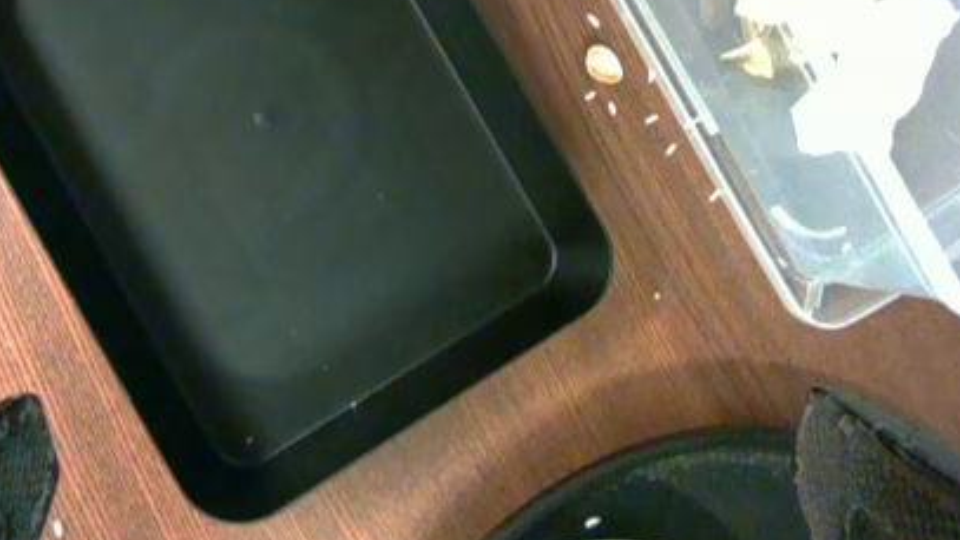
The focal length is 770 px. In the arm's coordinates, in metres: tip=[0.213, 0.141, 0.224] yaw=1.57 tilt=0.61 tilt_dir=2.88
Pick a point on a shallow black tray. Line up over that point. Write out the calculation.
Shallow black tray: at (312, 215)
Spot straight below the gripper: (327, 313)
Offset right in the picture: about -0.007 m
Offset up in the picture: about 0.042 m
Picture right, in the arm's axes = (cos(yaw), sin(yaw)) = (cos(1.57), sin(1.57)) = (0.001, 1.000)
Picture up, in the arm's axes = (-sin(yaw), cos(yaw)) = (-1.000, 0.001)
Move = offset right * picture right + offset up * picture up = -0.007 * (0.001, 1.000) + 0.042 * (-1.000, 0.001) = (-0.042, -0.007) m
Target = tip + move = (0.213, 0.141) + (-0.042, -0.007) = (0.171, 0.134) m
Distance to move = sqrt((-0.042)^2 + (-0.007)^2) = 0.043 m
Lined up before moving (within 0.02 m)? 0.043 >= 0.02, so no
